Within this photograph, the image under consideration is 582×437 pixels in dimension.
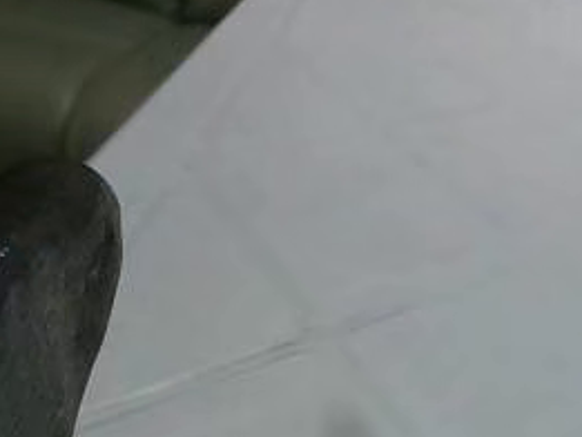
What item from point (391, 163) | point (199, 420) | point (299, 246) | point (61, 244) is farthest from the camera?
point (391, 163)

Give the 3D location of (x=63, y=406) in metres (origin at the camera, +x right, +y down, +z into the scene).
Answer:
(-0.021, 0.018, 0.088)

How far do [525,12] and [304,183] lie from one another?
1.358 feet

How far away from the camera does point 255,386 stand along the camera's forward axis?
0.812 feet

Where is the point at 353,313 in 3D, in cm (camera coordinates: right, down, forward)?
(2.0, 2.9, 28.7)

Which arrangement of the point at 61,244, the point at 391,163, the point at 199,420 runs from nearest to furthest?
the point at 61,244, the point at 199,420, the point at 391,163

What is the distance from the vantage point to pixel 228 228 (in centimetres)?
31.5

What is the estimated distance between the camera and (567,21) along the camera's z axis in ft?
2.318

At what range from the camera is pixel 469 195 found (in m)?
0.382

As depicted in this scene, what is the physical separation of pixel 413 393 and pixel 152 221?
106mm

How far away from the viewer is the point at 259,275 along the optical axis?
0.967ft

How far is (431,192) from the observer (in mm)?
376

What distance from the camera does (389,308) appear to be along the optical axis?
0.294 m

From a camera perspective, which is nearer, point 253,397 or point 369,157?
point 253,397

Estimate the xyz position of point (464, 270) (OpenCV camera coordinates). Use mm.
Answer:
(63, 19, 325)

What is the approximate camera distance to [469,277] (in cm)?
32.2

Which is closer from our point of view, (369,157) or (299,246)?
(299,246)

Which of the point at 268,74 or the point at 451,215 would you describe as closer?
the point at 451,215

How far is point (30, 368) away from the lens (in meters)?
0.077

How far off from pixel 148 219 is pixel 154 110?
91 mm

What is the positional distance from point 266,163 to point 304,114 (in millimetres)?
61

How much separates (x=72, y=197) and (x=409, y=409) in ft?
0.590
